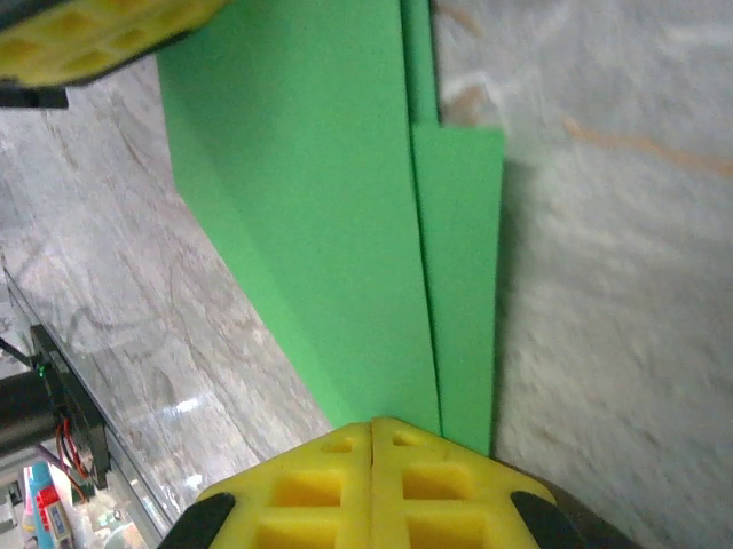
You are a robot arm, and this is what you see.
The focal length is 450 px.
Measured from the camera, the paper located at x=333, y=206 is 8.9 cm away.
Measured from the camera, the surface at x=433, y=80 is 6.8 cm away.
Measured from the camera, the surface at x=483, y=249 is 6.7 cm away.
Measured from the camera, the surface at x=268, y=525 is 5.8 cm away.
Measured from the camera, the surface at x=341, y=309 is 9.4 cm away.
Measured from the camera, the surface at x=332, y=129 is 8.5 cm away.
